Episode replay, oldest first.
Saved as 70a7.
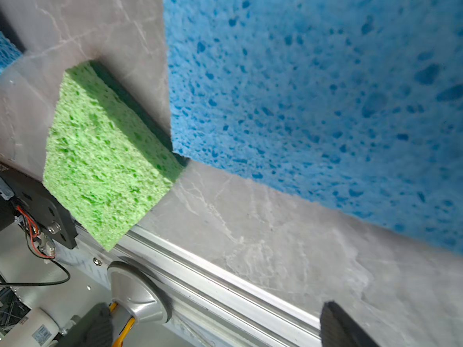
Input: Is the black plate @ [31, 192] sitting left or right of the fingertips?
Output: The black plate @ [31, 192]? left.
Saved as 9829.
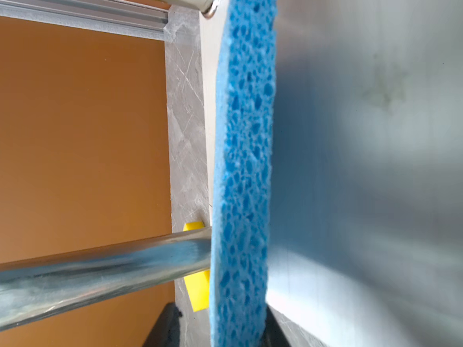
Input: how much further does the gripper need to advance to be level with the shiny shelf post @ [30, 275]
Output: About 28 millimeters along the axis.
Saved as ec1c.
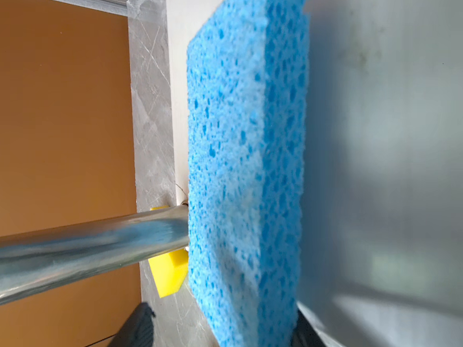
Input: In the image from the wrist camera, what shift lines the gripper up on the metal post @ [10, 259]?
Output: Approximately 87 millimeters left and 2 millimeters up.
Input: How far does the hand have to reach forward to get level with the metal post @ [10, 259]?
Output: 24 millimeters more.
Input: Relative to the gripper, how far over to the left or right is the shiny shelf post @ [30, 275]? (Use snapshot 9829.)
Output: Probably 85 millimeters left.
